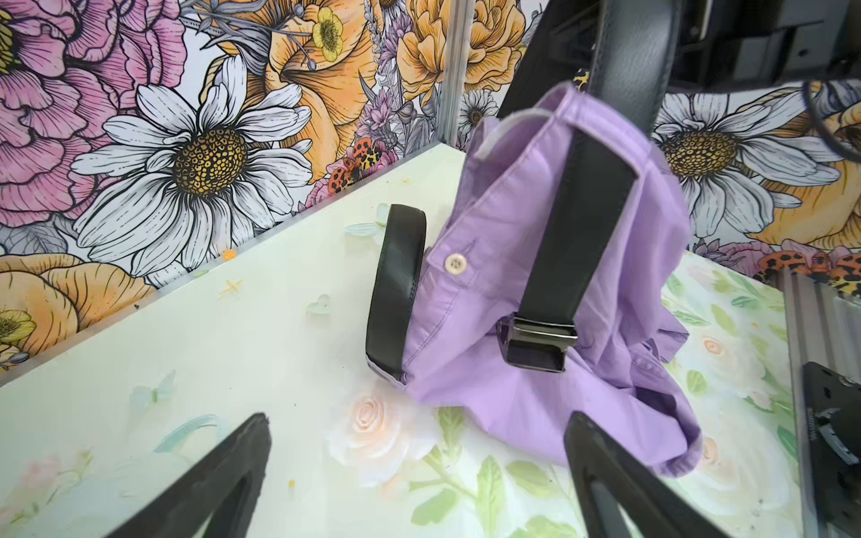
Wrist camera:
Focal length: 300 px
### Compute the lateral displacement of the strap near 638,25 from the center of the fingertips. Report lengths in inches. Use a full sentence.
Laterally, the strap near 638,25 lies away from the gripper tips by 3.4 inches to the right.

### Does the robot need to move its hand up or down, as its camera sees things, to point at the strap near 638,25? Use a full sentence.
To line up on the strap near 638,25, the camera view shows the gripper should go up.

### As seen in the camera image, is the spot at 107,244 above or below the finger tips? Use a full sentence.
In the camera image, the spot at 107,244 is above the finger tips.

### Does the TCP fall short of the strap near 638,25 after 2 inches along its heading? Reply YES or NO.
YES

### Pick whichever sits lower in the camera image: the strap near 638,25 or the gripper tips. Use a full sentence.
The gripper tips are lower in the camera image.

